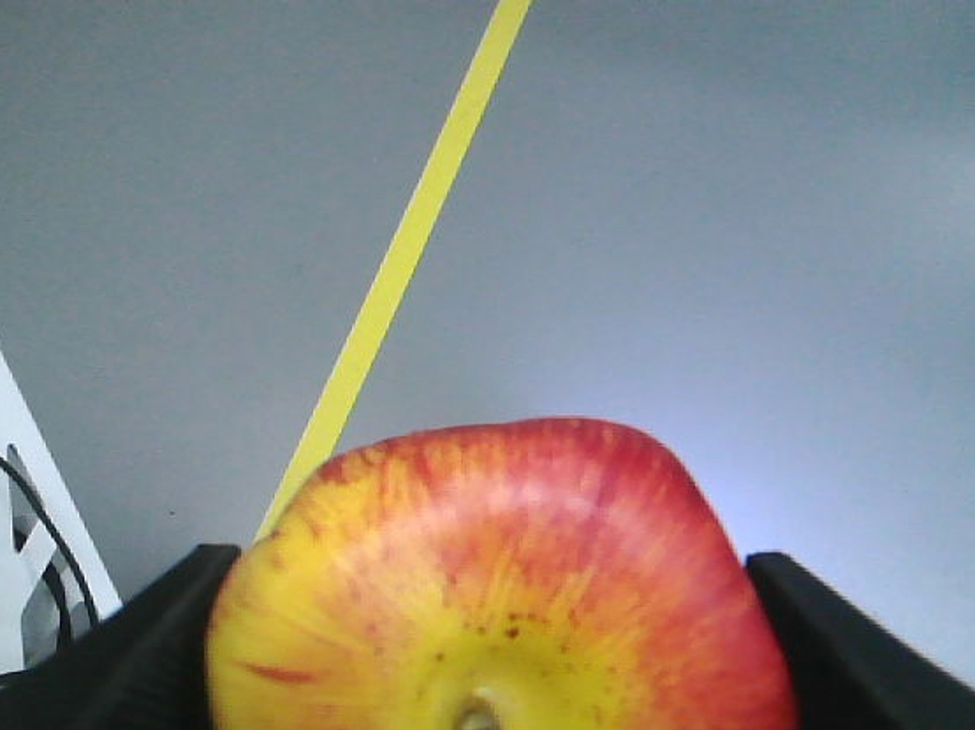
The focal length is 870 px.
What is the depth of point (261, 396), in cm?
102.9
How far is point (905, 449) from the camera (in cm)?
124.0
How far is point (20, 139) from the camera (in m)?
1.800
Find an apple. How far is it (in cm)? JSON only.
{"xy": [493, 634], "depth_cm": 9.7}
